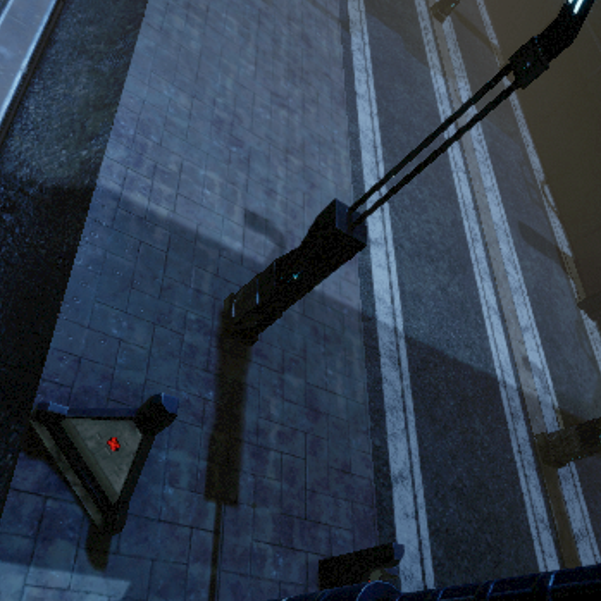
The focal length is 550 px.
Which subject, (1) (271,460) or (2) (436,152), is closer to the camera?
(2) (436,152)

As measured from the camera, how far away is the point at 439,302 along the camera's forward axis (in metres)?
12.1

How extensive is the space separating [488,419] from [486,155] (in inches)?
405

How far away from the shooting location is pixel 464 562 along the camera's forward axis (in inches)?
335

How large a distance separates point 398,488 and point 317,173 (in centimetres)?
642

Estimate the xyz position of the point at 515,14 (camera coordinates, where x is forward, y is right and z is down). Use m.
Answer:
(26.75, 9.27, -12.31)

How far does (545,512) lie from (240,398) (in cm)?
699

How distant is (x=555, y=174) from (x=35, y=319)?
19.6 m

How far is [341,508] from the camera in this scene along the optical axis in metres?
7.51

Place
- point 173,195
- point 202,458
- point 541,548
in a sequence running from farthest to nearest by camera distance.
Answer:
point 541,548, point 173,195, point 202,458

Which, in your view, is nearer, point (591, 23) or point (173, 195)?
point (173, 195)

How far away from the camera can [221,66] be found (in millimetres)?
11322

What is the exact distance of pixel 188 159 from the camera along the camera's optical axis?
9257 mm

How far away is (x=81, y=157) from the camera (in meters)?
8.39

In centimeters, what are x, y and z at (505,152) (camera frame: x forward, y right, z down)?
(1983, 674, -480)

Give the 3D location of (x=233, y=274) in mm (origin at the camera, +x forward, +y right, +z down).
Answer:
(8532, -1065, -356)

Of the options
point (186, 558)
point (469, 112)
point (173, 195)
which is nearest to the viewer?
point (186, 558)

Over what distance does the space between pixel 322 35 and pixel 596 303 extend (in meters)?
10.8

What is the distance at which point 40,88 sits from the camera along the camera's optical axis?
30.8ft

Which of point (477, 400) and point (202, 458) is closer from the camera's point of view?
point (202, 458)

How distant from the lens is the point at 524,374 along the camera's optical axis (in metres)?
12.8

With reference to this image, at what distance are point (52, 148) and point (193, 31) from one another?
434cm

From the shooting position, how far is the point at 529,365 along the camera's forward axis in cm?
1318
